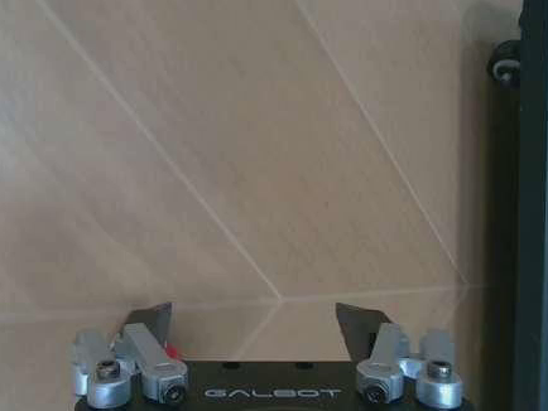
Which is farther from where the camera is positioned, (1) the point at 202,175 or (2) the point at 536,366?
(2) the point at 536,366

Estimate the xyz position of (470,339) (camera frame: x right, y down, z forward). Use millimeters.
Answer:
(176, 121, 458)

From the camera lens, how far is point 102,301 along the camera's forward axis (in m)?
0.270

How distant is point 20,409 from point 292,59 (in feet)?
0.880

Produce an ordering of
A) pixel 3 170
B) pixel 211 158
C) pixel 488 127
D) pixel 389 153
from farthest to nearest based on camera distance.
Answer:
pixel 488 127 > pixel 389 153 > pixel 211 158 > pixel 3 170

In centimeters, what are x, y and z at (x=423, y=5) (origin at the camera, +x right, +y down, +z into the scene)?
(12.1, -16.2, 41.1)

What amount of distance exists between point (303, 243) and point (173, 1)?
179 millimetres

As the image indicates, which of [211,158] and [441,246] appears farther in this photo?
[441,246]

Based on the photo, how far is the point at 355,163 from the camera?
37.4cm

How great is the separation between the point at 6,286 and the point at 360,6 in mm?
305

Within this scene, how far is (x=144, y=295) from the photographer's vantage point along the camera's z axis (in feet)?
0.932

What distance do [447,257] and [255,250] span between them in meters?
0.197

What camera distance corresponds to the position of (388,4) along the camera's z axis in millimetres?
388

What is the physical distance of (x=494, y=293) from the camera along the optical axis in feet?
1.565

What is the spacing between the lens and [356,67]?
1.219 feet

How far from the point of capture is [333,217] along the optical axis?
0.364 meters

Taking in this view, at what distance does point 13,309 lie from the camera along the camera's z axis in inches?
9.62

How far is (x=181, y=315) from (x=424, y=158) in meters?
0.240

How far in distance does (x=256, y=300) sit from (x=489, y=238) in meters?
0.254

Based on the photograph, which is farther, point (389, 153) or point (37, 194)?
point (389, 153)

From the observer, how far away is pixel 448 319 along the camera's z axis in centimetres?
44.1

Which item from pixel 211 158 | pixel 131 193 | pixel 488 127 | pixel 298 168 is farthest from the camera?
pixel 488 127

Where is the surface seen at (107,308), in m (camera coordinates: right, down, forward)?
(-0.094, 0.058, 0.272)
